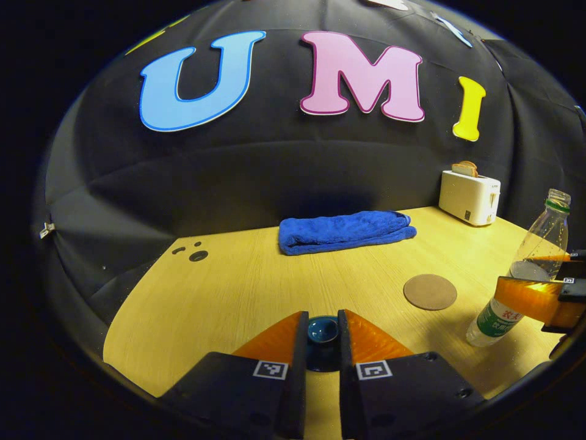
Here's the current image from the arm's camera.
**Question:** Work out how far pixel (223, 98) is from the camera's viewpoint.
A: 0.220 m B: 0.145 m C: 0.335 m
**Answer:** C: 0.335 m

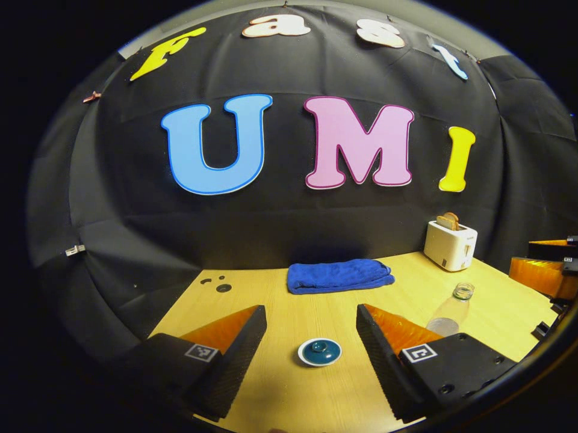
**Question:** Work out how far pixel (202, 103) is from the camera's viewpoint.
A: 0.704 m B: 0.260 m C: 0.428 m
**Answer:** C: 0.428 m

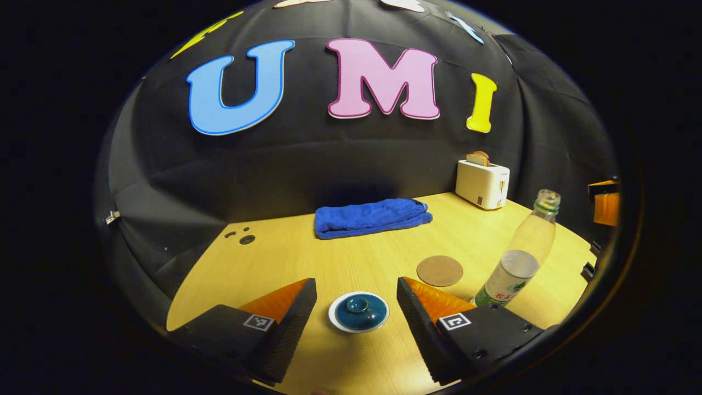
**Question:** Work out how far pixel (372, 286) is from the camera's viewpoint.
A: 0.278 m B: 0.390 m
**Answer:** A: 0.278 m

